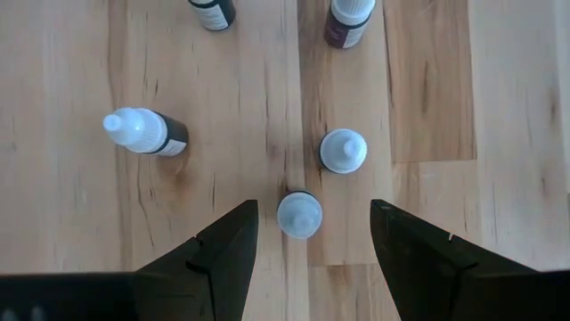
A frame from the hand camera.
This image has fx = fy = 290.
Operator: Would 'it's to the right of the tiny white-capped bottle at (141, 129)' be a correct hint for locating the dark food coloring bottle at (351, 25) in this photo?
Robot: Yes.
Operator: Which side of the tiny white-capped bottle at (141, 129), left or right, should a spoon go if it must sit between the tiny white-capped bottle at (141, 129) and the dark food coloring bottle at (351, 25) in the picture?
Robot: Right.
